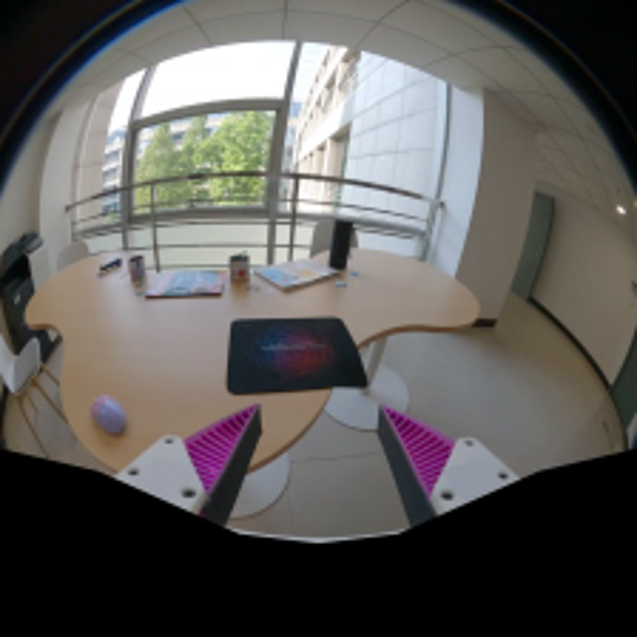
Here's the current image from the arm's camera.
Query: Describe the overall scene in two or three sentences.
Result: A curved, light wood table stands in a bright room beside a large window with a railing, looking out on trees and buildings. On the table are a dark mat with a red and blue design, a small pale purple rounded object, some booklets, cup-like containers and a tall black object. Chairs are partly visible around the table, and a pale tiled floor extends to the right.
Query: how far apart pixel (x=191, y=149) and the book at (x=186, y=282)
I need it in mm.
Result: 1680
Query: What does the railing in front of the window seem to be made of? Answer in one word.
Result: Metal
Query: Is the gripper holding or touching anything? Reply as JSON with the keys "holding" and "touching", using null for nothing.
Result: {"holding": null, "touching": null}
